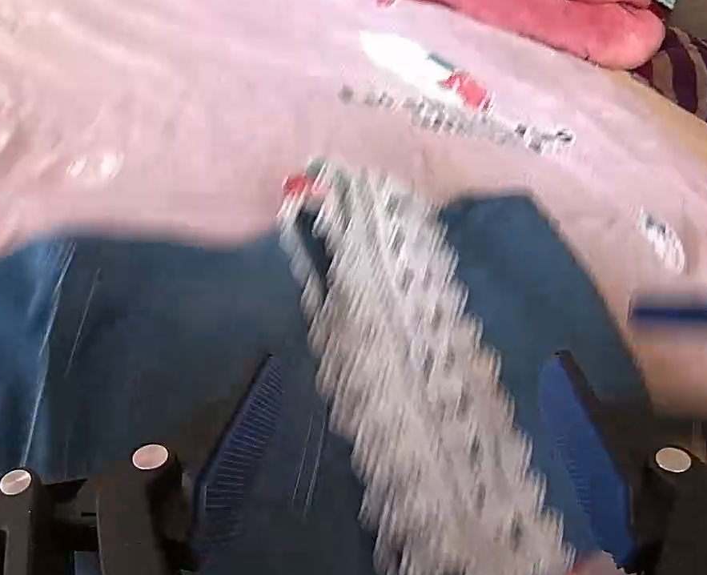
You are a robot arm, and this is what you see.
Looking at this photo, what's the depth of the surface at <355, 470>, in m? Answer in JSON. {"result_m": 0.17}
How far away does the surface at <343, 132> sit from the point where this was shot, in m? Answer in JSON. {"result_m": 0.36}
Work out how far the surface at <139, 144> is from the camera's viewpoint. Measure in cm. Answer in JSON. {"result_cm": 29}
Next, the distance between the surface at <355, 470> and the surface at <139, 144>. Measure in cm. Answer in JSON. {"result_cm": 24}
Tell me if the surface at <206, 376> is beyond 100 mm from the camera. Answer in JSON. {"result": true}
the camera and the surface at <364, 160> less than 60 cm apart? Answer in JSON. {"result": true}
